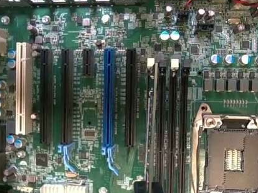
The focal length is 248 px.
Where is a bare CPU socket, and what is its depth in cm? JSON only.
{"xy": [235, 156], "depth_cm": 22.6}
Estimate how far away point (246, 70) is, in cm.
22.5
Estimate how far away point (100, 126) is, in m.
0.238
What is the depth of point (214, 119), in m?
0.224
